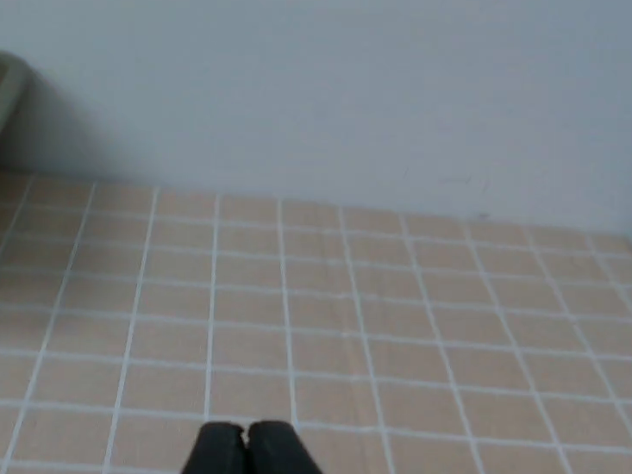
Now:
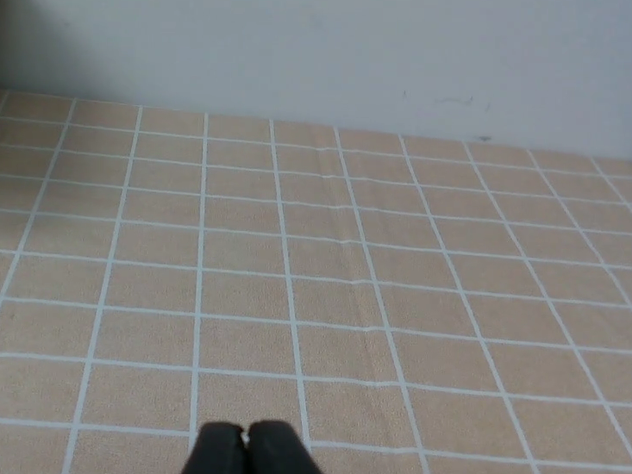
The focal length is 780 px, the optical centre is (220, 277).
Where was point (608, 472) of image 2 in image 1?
out of view
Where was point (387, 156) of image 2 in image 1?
[388, 237]
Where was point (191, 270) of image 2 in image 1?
[201, 368]
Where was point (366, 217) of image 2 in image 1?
[366, 307]
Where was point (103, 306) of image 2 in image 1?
[119, 409]
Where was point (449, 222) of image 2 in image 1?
[445, 311]
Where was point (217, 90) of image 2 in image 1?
[227, 173]
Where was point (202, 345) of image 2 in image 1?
hidden
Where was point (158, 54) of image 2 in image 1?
[171, 142]
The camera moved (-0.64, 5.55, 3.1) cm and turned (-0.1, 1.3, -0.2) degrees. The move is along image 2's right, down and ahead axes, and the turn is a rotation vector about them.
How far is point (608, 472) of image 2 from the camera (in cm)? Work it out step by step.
Same point in image 1: out of view, so can't triangulate
Depth by eye ≈ 32.8 cm
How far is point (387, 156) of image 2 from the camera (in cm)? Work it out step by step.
Same point in image 1: (388, 237)
Lens distortion: small
Corrected for the turn = (388, 237) rotated by (0.1, -1.3, 0.2) degrees = (370, 236)
Shift in y = 236 − 156 = 80 px
Pixels from centre = 236 − 277 = -41 px
Depth = (focal length × move down − pixels from centre × move ahead) / shift = (780 × 5.55 − (-41) × 3.1) / 80 = (4329 − (-127.1)) / 80 = 4456.1 / 80 = 55.7 cm
